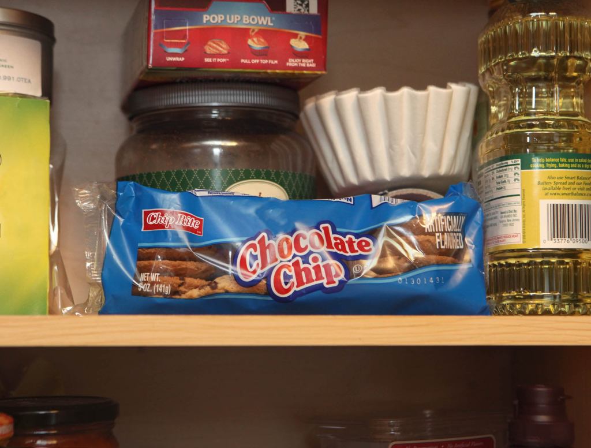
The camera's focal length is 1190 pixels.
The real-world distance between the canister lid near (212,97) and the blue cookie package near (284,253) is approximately 5.4 in.
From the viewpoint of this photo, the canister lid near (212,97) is 32.0 in away.
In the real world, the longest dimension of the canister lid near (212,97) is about 4.6 in.
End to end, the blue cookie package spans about 9.7 in.
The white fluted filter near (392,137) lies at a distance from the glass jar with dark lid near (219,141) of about 4.7 in.
